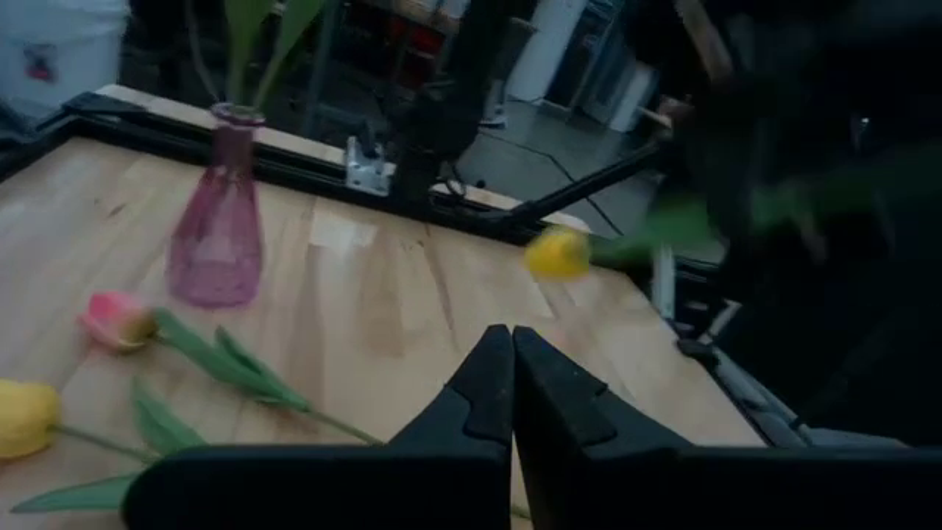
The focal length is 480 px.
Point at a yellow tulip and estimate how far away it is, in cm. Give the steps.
Pixel: (27, 398)
Edges: (30, 383), (30, 452)
Size in the image = 452 - 383 = 69 px
Real size: about 3.4 cm
Depth = focal length * real size / size in the image = 480 * 3.4 / 69 = 23.7 cm
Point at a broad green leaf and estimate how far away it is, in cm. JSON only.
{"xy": [168, 435], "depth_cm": 26.0}
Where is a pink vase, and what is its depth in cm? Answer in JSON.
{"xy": [217, 249], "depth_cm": 35.2}
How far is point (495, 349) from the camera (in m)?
0.091
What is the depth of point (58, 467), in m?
0.236
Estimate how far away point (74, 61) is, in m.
1.826
